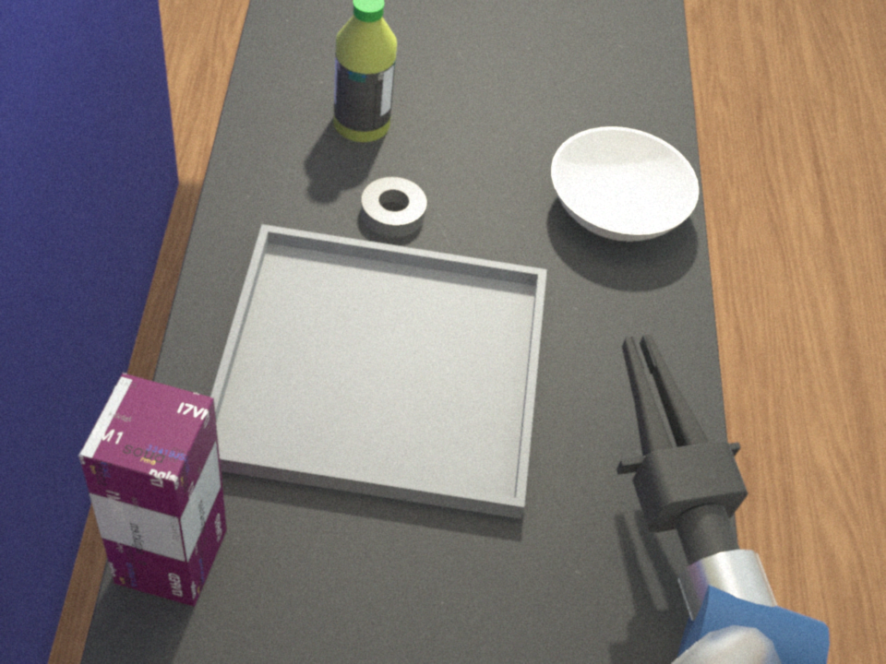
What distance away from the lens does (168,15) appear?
8.414 feet

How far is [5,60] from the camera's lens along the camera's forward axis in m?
1.259

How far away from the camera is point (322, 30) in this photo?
1394mm

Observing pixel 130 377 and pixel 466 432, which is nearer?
pixel 130 377

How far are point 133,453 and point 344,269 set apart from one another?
0.411 metres

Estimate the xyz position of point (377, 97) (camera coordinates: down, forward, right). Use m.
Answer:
(-0.244, 1.244, -0.068)

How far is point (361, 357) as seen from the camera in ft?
3.651

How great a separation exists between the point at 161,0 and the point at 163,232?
2.242ft

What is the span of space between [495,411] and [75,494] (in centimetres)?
89.2

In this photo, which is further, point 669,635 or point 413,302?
point 413,302

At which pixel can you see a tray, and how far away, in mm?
(382,372), 1105 mm

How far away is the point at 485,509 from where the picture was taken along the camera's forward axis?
102.5 centimetres

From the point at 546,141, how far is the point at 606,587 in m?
0.531

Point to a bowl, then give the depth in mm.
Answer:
(624, 183), 1283 mm

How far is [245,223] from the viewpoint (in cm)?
120.3

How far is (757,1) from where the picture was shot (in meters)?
2.797

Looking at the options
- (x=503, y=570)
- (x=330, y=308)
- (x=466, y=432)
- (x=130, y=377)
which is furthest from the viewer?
(x=330, y=308)

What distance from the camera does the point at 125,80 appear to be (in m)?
1.782

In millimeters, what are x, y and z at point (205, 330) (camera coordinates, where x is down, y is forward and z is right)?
(-1, 1118, -222)
